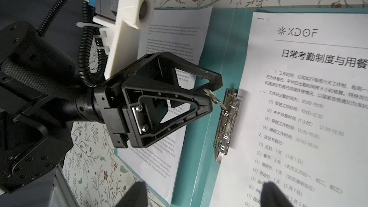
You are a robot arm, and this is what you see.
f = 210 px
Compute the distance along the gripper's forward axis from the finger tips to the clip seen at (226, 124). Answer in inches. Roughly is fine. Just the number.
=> 6
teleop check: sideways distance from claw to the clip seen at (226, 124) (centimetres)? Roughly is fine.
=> right 3
